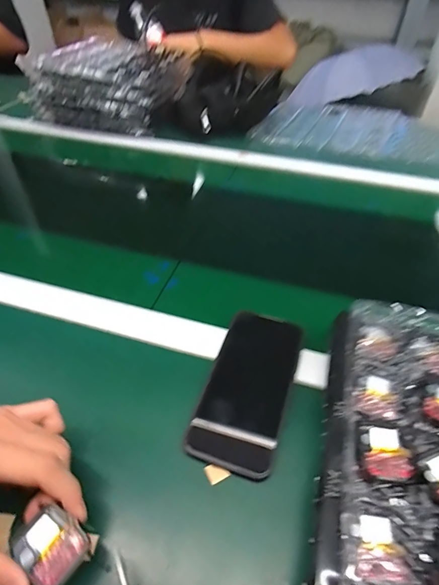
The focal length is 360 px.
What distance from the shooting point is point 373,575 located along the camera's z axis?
0.696 ft

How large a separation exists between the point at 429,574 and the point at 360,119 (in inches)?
33.92

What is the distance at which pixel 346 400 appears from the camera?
0.961ft

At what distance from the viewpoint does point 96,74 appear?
2.275 ft

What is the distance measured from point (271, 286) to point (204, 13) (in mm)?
955

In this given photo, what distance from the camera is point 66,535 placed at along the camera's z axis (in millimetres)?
239

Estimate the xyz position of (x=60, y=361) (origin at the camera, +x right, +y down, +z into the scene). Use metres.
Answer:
(-0.164, 0.071, 0.371)

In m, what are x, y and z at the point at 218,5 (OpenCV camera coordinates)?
(-0.004, -0.814, 1.021)

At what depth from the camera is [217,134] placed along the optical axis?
76.3 centimetres

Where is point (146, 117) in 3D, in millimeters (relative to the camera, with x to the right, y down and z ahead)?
(-151, -362, 746)

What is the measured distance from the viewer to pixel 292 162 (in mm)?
697

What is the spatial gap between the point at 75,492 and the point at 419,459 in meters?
0.243

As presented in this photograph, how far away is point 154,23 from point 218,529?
1.153 m

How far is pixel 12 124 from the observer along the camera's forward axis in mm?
817

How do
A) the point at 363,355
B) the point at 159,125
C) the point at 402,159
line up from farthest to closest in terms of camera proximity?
the point at 159,125
the point at 402,159
the point at 363,355

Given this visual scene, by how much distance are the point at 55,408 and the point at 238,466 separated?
156mm

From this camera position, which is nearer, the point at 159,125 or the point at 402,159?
the point at 402,159

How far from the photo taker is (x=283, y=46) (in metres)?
0.955

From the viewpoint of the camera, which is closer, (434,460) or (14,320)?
(434,460)

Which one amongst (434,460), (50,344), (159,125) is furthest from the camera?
(159,125)

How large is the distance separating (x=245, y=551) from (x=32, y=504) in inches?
6.17

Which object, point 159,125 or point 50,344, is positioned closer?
point 50,344

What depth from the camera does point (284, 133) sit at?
0.787 m
